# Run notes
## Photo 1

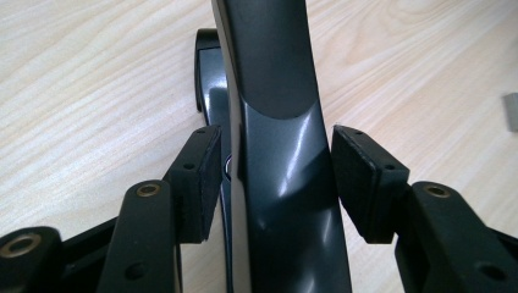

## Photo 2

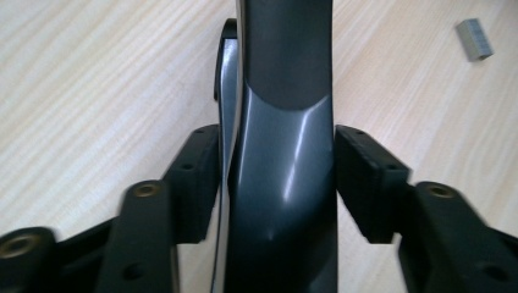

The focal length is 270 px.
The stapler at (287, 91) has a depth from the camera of 9 cm.
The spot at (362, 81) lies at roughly 19 cm from the camera.
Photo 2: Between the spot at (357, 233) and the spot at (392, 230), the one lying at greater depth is the spot at (357, 233).
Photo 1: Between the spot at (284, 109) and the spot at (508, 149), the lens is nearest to the spot at (284, 109).
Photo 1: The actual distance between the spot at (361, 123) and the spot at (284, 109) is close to 13 cm.
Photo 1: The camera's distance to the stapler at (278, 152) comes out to 9 cm.
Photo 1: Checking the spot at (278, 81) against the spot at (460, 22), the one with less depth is the spot at (278, 81).
